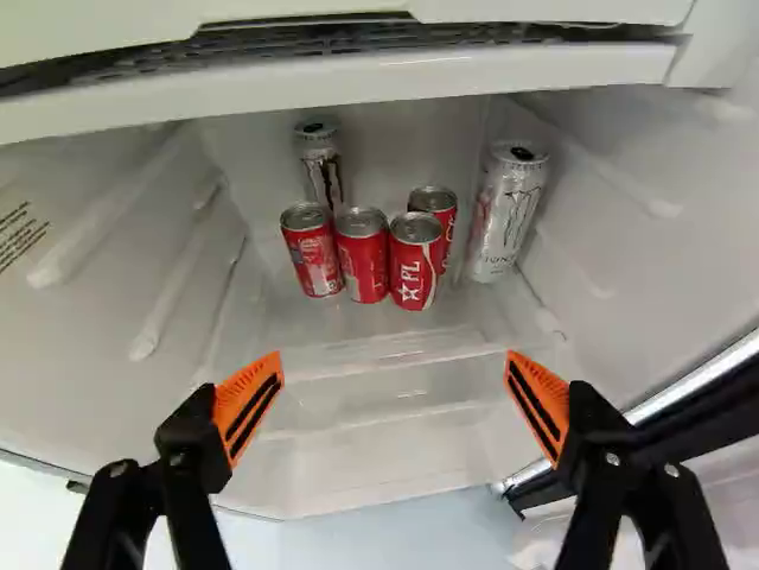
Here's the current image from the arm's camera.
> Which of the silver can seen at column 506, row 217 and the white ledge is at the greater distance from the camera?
The silver can.
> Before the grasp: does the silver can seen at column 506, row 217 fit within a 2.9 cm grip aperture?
No.
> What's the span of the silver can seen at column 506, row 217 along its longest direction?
15.7 cm.
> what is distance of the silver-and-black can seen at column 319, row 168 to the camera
33.6 cm.
